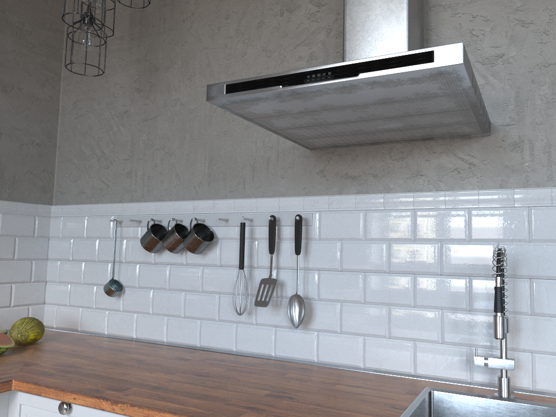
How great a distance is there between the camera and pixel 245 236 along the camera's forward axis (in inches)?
82.0

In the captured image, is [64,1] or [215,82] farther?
[215,82]

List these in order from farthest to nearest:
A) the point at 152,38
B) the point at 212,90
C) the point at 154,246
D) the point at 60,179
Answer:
the point at 60,179 > the point at 152,38 > the point at 154,246 > the point at 212,90

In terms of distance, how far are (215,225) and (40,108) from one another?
1.33 m

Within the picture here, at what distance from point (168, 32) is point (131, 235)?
41.1 inches

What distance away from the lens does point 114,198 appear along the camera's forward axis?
251 centimetres

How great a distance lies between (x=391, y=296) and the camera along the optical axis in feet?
5.83

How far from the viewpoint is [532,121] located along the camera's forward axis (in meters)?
1.66

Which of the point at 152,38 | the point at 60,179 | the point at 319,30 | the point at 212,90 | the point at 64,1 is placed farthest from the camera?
the point at 60,179

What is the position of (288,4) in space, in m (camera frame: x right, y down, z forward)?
(-0.05, -0.91, 2.15)

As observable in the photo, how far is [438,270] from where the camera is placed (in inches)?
67.5

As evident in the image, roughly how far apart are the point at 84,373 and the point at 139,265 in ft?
2.47

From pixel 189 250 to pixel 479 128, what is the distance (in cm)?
126

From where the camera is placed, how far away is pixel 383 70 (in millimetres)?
1161

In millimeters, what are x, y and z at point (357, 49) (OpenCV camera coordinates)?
(209, -565, 1710)

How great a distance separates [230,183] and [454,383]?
1234mm

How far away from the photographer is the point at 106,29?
2.66m

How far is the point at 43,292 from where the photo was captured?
2.61 metres

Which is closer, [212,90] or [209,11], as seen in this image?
[212,90]

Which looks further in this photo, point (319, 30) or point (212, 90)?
point (319, 30)

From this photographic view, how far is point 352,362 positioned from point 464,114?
99cm

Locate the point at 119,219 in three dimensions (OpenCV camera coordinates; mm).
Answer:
(-902, 56, 2415)

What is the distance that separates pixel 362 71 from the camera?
3.89ft
